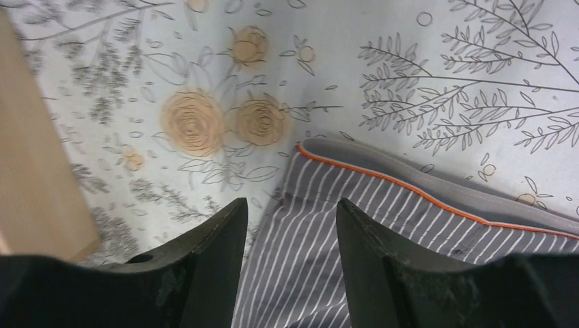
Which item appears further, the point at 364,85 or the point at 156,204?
the point at 156,204

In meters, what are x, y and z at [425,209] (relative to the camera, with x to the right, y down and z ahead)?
(0.074, 0.023, 0.163)

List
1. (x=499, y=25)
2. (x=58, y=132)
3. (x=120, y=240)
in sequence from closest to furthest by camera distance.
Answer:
(x=499, y=25) → (x=58, y=132) → (x=120, y=240)

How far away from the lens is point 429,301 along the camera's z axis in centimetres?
5.1

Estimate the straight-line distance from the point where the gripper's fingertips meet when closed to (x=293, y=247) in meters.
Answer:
0.057

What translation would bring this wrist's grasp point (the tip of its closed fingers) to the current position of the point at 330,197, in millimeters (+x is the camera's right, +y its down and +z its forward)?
(23, -1, 23)

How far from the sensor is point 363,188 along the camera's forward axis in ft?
0.539

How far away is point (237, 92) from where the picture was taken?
159mm

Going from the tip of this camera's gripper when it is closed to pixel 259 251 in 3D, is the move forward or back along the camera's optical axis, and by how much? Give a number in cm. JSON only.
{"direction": "forward", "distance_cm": 5.3}

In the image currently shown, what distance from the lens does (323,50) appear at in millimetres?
144

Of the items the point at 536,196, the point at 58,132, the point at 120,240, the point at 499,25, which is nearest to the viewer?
the point at 499,25

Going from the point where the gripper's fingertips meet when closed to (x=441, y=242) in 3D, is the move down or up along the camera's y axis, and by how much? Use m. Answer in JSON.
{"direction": "down", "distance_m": 0.026}

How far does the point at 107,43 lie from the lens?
162 millimetres

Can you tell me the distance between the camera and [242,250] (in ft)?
0.438

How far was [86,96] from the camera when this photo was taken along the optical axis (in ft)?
0.582

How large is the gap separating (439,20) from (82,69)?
0.633 ft

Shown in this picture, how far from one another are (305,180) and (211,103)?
68 millimetres

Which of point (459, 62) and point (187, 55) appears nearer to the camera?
point (459, 62)

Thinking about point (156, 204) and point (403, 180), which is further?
point (156, 204)

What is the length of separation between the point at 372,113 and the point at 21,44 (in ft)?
0.676

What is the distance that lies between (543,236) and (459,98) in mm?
90

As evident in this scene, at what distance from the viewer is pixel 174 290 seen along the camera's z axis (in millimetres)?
60

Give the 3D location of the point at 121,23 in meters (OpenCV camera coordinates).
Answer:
(-0.092, -0.077, 0.157)

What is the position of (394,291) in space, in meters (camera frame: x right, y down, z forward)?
(0.022, 0.027, 0.063)

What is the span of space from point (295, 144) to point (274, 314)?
0.133 meters

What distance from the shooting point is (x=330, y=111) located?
0.506 ft

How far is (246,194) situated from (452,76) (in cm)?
12.8
